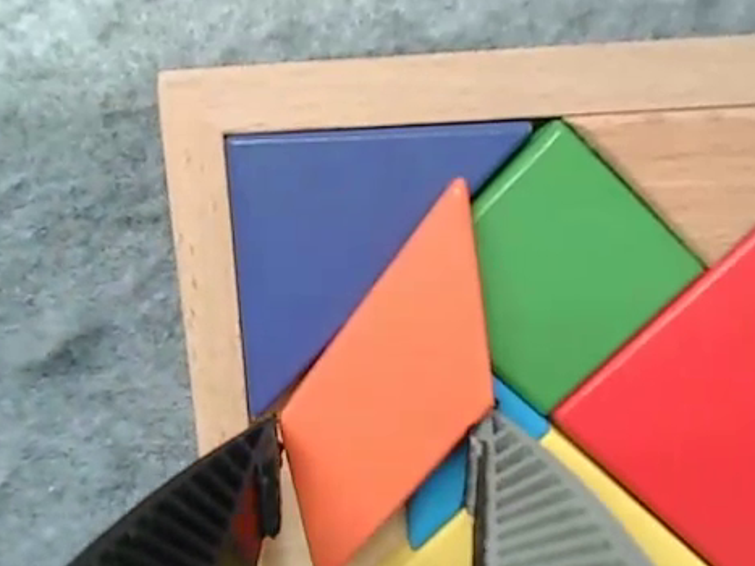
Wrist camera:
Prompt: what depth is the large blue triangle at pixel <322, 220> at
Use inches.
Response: ~4.5 in

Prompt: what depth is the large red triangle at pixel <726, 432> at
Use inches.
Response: ~4.9 in

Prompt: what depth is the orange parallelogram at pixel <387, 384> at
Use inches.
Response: ~4.6 in

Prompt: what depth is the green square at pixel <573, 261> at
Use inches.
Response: ~4.5 in

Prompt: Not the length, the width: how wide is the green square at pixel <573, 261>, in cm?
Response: ~3.4 cm

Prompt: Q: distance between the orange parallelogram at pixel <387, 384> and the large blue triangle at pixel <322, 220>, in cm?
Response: ~2.8 cm

